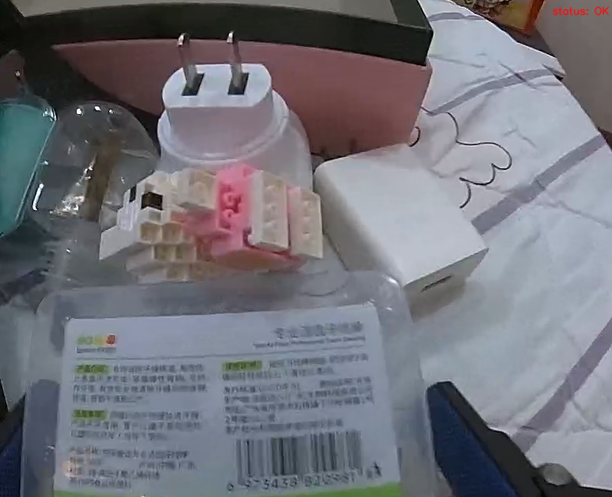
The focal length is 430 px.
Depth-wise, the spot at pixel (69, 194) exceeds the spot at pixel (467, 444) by 36 mm.
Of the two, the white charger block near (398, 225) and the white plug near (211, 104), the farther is the white charger block.
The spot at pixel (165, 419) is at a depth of 76 mm.
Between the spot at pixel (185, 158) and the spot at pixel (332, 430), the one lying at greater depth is the spot at pixel (185, 158).
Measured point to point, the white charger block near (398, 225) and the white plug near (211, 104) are 64 mm apart.
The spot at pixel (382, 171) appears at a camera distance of 139 mm.
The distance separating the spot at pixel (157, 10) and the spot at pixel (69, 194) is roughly 67 mm.
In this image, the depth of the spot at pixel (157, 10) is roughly 118 mm.
